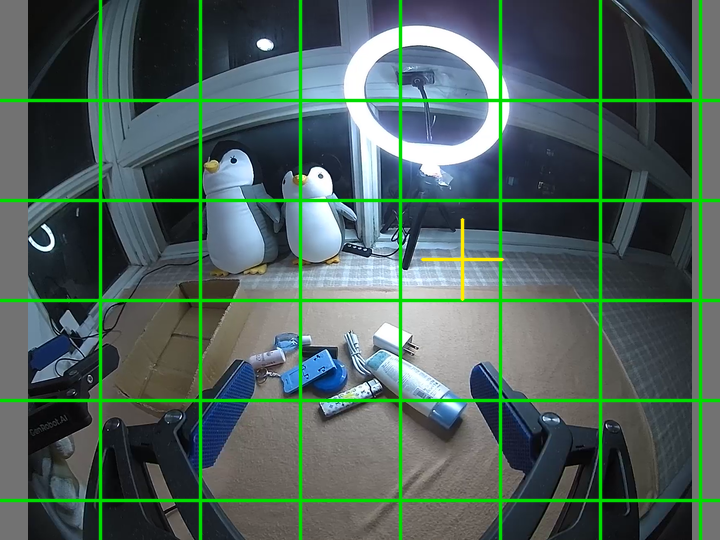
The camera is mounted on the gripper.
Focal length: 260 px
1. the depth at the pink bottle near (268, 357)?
13.5 inches.
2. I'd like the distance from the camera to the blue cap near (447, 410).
10.3 inches.
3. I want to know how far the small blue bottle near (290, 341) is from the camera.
14.8 inches.
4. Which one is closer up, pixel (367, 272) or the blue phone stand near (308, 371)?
The blue phone stand near (308, 371).
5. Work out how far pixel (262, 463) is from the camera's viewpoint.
9.4 inches.
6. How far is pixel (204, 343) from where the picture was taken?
15.0 inches.
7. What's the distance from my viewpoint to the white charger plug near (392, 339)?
14.1 inches.
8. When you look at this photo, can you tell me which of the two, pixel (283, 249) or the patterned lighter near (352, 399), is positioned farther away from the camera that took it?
Pixel (283, 249).
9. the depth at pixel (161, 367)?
13.2 inches.
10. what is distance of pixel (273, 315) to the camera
17.3 inches.
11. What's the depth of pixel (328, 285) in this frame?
19.8 inches.
